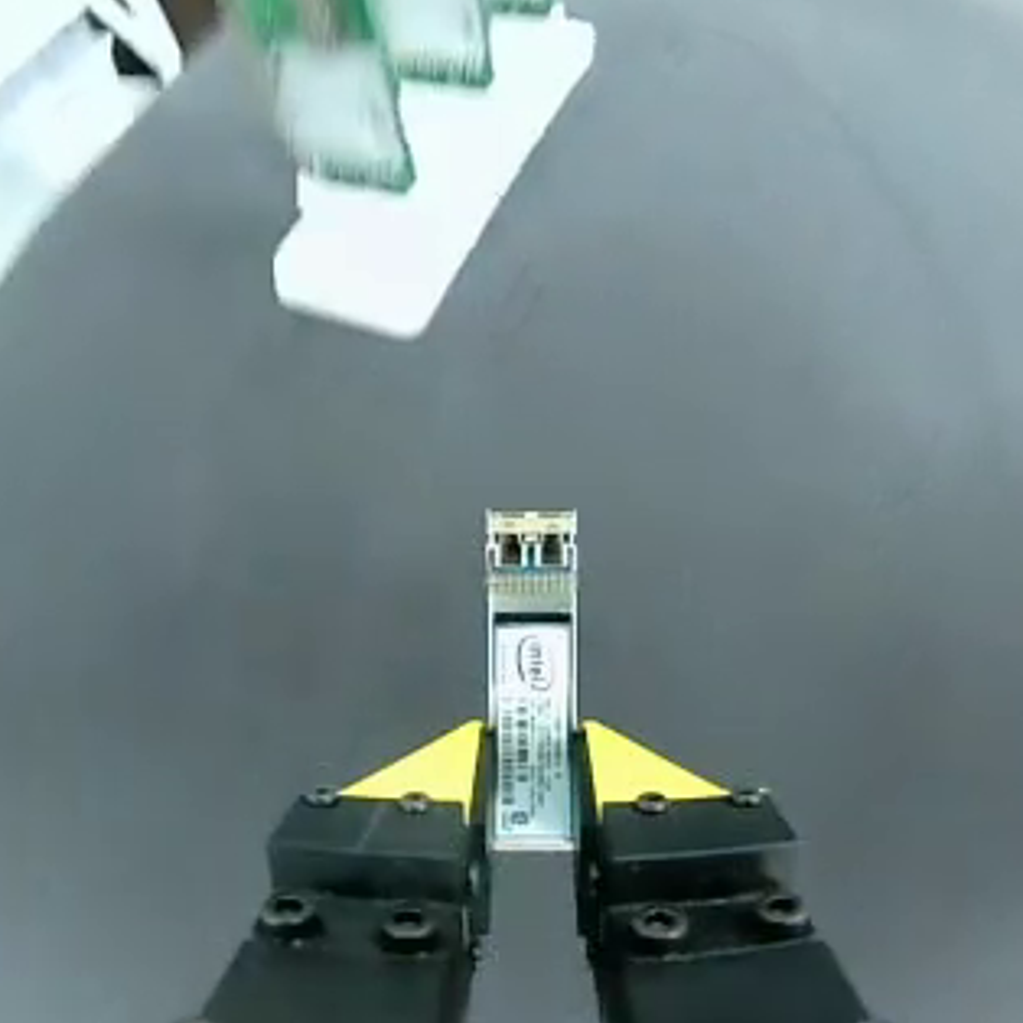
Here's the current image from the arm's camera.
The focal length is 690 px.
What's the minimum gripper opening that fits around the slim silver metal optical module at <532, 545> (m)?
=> roughly 0.014 meters
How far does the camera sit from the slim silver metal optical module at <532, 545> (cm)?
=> It's about 11.7 centimeters away.
